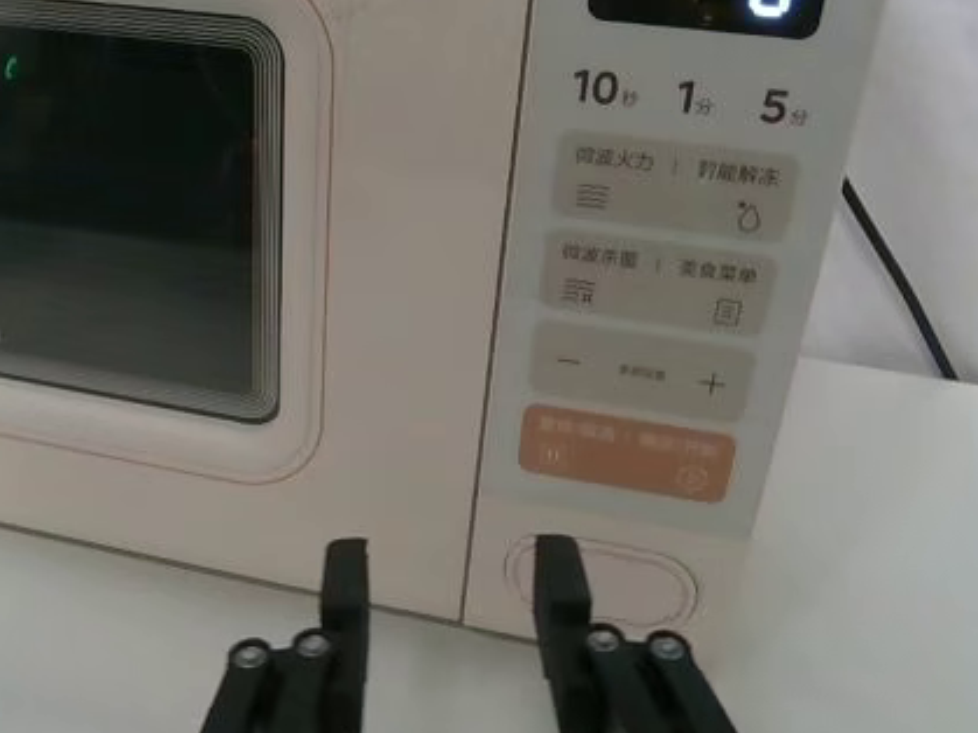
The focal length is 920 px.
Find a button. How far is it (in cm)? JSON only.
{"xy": [612, 587], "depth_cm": 28.0}
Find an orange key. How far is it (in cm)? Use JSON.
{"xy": [626, 456], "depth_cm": 26.3}
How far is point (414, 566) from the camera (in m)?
0.29
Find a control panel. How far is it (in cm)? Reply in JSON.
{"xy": [687, 246], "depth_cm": 23.7}
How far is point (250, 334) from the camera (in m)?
0.28
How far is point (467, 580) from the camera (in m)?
0.29
